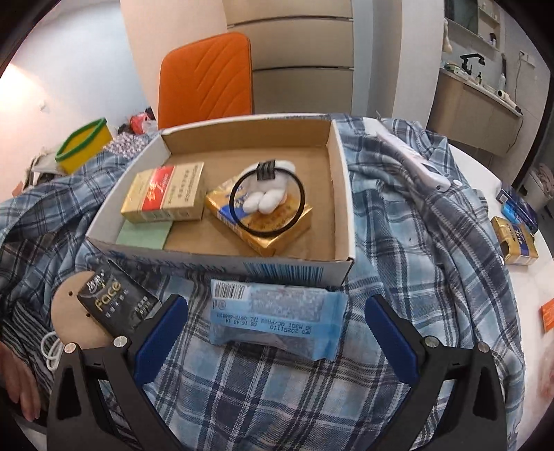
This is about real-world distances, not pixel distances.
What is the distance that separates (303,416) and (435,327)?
0.11 m

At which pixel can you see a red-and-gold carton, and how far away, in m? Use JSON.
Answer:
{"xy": [163, 198], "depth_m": 0.179}

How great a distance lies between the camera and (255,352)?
0.13 m

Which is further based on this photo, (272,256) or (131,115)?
(131,115)

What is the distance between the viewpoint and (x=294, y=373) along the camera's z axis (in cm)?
11.5

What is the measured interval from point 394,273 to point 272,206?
0.11m

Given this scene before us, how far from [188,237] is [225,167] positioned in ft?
0.33

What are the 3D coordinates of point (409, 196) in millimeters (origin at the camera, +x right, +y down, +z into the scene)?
(134, -38, 184)

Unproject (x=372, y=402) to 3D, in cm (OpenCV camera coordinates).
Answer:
(5.9, 10.5, 9.1)

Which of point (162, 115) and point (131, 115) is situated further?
point (131, 115)

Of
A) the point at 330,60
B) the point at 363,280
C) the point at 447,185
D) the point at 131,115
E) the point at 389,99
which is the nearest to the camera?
the point at 363,280

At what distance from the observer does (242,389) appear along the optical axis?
109 millimetres

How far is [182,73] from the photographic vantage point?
43.9 centimetres

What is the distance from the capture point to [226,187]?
19.5 centimetres

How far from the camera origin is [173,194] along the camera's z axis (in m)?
0.18

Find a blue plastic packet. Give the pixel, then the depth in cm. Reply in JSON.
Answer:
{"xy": [277, 316], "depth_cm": 10.4}

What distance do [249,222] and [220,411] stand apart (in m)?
0.14

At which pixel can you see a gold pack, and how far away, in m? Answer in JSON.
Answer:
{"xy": [274, 226], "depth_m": 0.160}

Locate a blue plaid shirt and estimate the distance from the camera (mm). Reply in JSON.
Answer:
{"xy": [416, 215], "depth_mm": 169}

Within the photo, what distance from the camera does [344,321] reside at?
121 mm

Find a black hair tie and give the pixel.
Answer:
[267,198]

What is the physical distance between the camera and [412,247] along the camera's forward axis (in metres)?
0.15

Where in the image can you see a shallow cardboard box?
[341,194]
